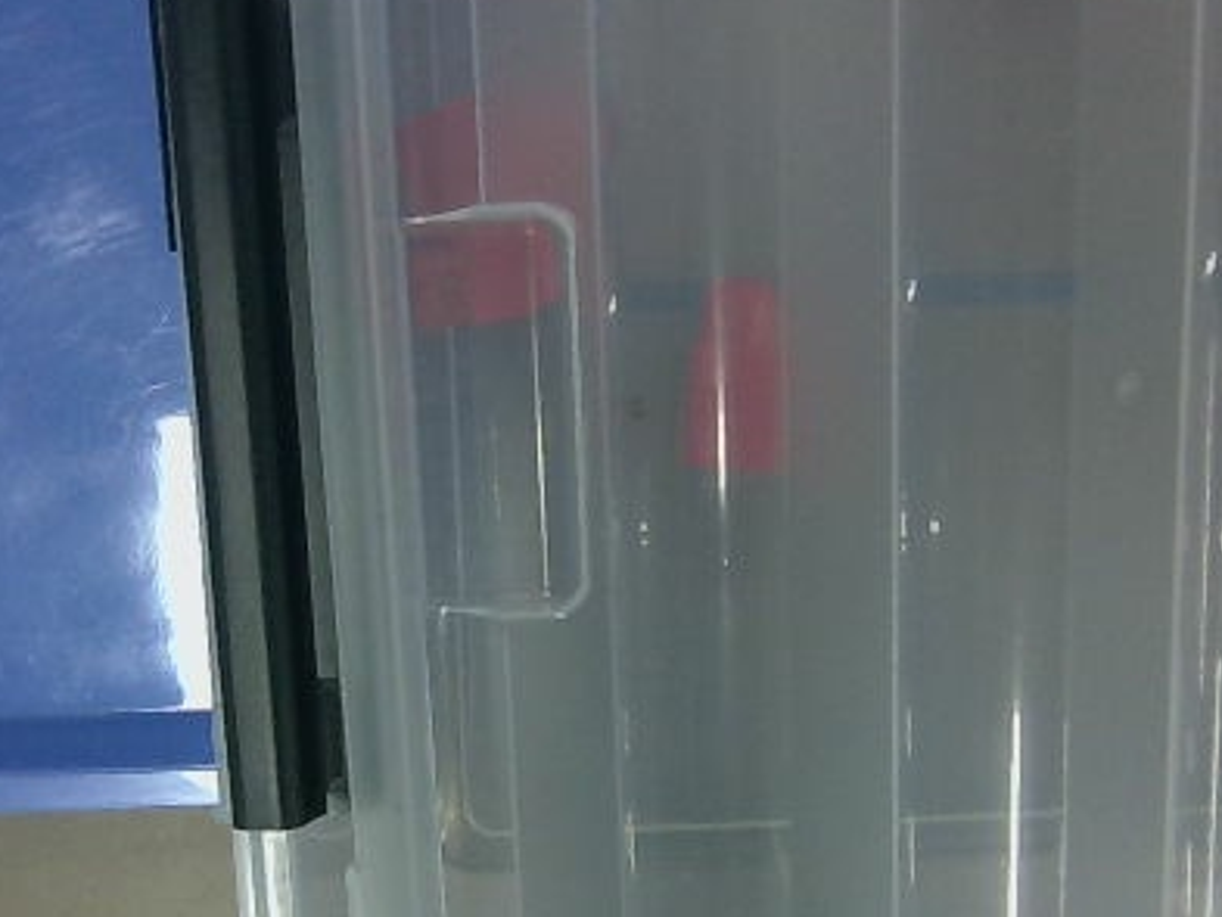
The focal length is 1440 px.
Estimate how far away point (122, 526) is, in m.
0.472
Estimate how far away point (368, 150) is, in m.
0.286
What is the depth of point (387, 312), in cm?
29.0
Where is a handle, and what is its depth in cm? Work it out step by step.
Location: (219, 4)
Opposite edges: (198, 395), (313, 385)
Size in the image = √((313 − 198)² + (395 − 385)²) = 115 px
Real size ≈ 2.3 cm
Depth = focal length × real size / size in the image = 1440 × 2.3 / 115 = 28.8 cm
